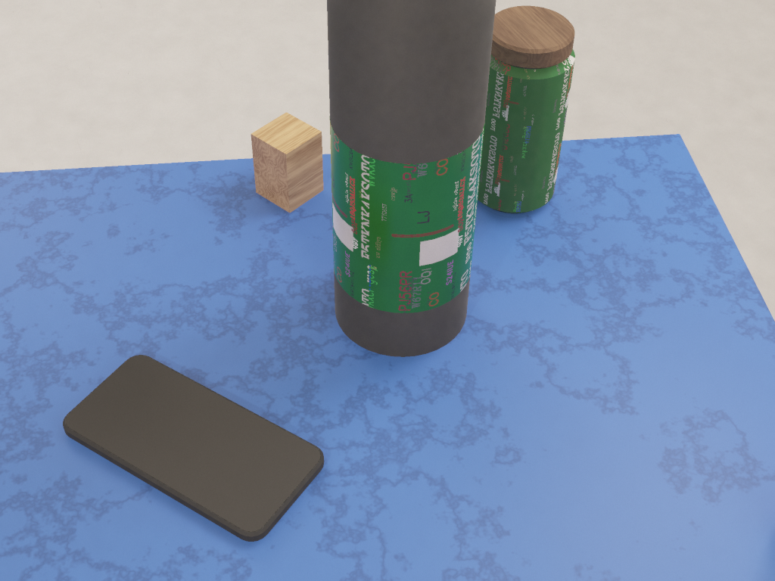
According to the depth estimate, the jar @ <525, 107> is 73.3cm from the camera.
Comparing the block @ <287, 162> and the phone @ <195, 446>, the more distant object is the block.
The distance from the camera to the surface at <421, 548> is 60.2cm.
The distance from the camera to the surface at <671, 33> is 274.1cm.
